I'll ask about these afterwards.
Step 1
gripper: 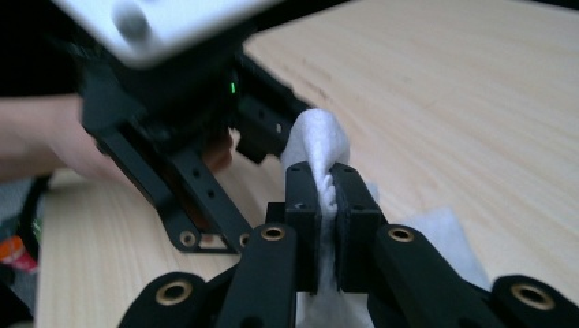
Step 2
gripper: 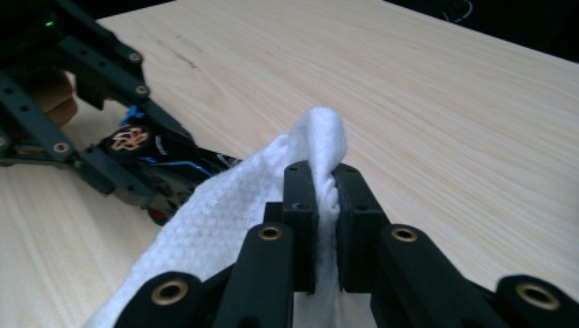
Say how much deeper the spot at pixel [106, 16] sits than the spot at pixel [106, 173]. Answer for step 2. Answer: Depth difference is 29.2 cm.
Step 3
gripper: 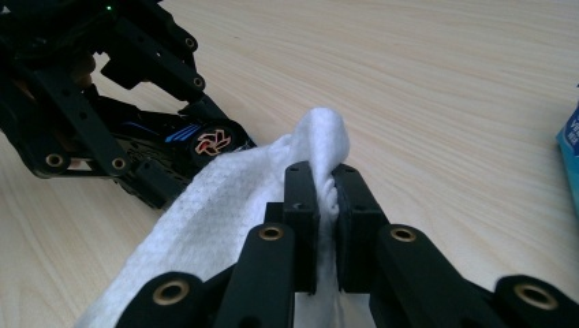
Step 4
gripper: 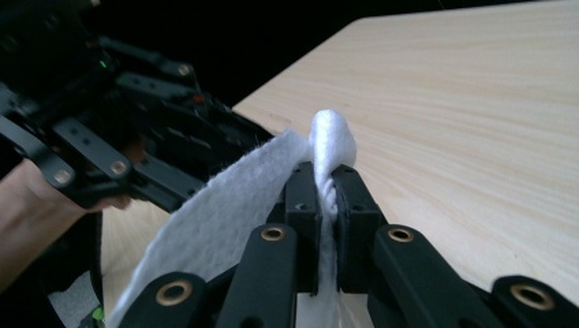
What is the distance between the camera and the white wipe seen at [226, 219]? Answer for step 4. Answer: 9.1 cm or so.
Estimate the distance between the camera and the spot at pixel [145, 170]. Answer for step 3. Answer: I'd estimate 13.5 cm.
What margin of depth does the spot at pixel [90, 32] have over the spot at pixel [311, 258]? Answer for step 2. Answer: Depth difference is 9.2 cm.
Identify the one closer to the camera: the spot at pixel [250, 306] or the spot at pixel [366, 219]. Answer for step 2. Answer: The closer one is the spot at pixel [250, 306].
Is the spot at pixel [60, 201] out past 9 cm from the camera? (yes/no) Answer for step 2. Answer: Yes
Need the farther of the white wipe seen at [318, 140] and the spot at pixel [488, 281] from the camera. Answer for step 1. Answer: It would be the spot at pixel [488, 281].
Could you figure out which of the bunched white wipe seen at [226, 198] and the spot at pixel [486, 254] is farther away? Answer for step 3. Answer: The spot at pixel [486, 254] is farther.
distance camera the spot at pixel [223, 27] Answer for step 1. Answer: Its depth is about 9.5 cm.
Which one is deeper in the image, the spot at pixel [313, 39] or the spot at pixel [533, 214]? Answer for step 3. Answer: The more distant is the spot at pixel [313, 39].
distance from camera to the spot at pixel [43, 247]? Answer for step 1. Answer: Somewhere near 20.7 cm.
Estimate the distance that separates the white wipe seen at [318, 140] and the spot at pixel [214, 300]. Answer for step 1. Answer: About 7.3 cm, straight-line.
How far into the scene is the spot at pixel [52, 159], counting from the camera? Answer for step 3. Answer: I'd estimate 11.5 cm.
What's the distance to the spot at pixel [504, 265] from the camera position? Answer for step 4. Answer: The depth is 16.9 cm.
